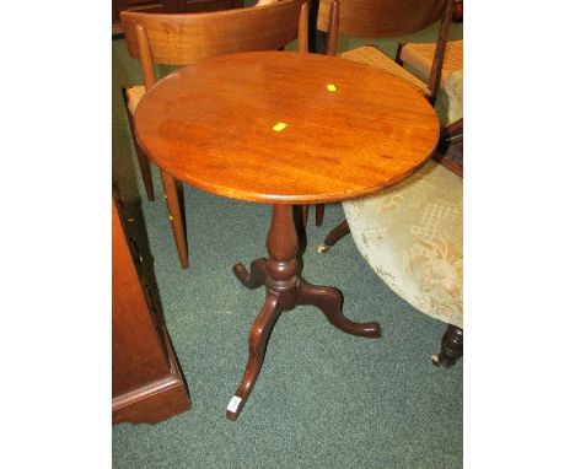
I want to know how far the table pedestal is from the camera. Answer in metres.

1.44m

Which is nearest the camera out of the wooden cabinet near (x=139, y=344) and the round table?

the round table

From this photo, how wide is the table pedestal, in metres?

0.35m

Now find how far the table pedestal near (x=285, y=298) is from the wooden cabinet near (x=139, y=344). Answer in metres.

0.35m

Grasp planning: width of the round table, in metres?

0.65m

